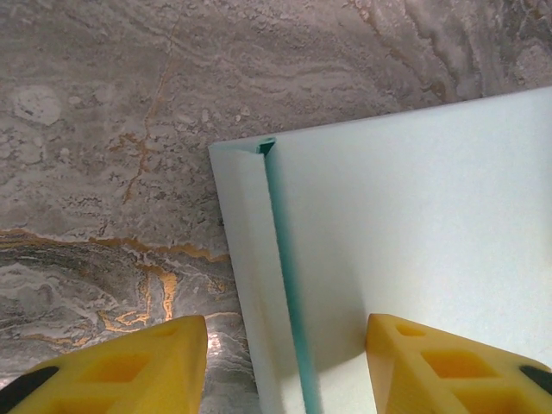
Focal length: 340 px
Query: Could you check if the spot at x=292, y=162 is closer to the camera than 14 cm? Format: JSON
Result: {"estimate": true}
Query: Quick check: how far is the spot at x=348, y=139 from the spot at x=282, y=65 in centimeters? Format: JSON
Result: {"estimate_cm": 4.5}
Query: Along the viewing direction, how far away is the spot at x=335, y=186 in centimeters? Format: JSON
Result: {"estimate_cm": 9.0}
Query: What's the range from the camera to the spot at x=103, y=59 in centimeters? Format: JSON
Result: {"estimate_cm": 9.4}
